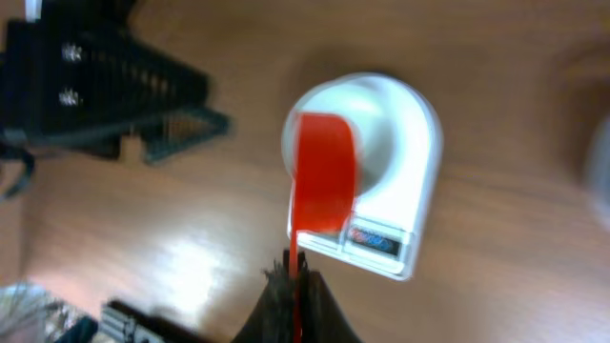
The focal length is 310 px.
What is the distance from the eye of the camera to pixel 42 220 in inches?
28.41

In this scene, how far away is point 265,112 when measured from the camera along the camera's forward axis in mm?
451

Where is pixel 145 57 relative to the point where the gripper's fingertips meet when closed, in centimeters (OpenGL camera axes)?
(-8.1, 9.3, -6.4)

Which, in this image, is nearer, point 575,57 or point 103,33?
point 103,33

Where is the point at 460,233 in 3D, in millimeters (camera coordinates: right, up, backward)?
(178, -71, -345)

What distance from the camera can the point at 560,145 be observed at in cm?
30.5

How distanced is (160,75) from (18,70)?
6.8 cm

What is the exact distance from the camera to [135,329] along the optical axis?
1.775 feet

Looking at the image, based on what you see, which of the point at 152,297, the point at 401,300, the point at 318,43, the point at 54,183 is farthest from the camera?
the point at 54,183

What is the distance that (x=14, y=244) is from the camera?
75.8cm

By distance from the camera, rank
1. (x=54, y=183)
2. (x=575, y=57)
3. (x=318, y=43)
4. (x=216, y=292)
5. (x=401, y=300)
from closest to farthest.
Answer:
(x=575, y=57)
(x=401, y=300)
(x=318, y=43)
(x=216, y=292)
(x=54, y=183)

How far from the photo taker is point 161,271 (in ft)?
1.81

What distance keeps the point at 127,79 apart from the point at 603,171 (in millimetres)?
335

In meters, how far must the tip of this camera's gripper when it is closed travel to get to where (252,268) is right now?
0.40

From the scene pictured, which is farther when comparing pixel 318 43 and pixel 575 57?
pixel 318 43

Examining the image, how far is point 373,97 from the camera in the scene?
0.34m

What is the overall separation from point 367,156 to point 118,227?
1.699 feet

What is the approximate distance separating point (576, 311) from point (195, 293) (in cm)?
50.3

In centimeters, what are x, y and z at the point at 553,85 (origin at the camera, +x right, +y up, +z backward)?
(25.1, 8.6, -30.6)

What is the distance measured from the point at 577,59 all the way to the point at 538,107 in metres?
0.05

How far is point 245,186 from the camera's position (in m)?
0.47

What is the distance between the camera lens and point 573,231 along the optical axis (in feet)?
0.99

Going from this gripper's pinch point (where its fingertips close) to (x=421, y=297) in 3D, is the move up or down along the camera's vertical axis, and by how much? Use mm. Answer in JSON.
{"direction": "down", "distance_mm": 116}

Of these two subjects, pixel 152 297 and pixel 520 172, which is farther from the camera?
pixel 152 297

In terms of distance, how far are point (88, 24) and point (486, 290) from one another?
1.351ft

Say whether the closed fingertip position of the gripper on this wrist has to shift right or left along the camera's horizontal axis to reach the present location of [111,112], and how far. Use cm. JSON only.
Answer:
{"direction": "left", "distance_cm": 9.4}

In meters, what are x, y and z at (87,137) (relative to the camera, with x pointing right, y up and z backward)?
(-0.103, 0.016, -0.146)
